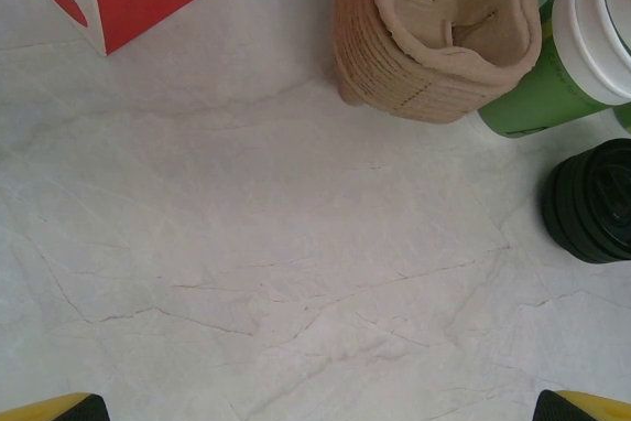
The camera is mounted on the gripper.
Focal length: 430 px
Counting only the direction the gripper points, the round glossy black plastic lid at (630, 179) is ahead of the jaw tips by 10.1 in.
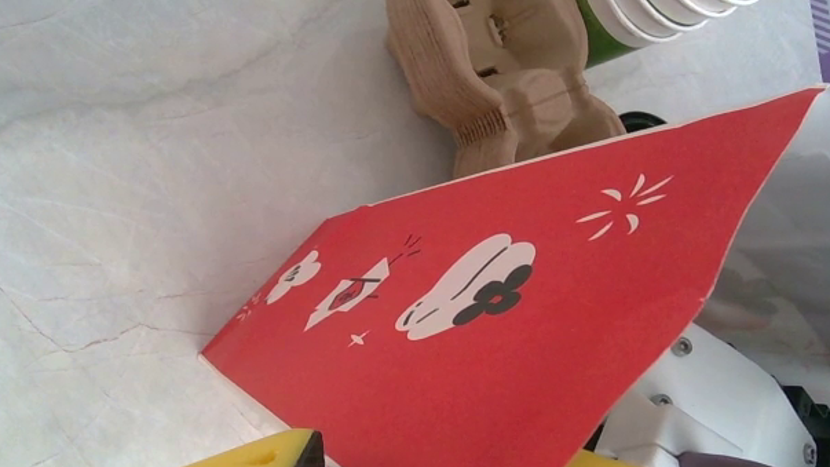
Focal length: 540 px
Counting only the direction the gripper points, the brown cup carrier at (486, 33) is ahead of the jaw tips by 11.9 in.
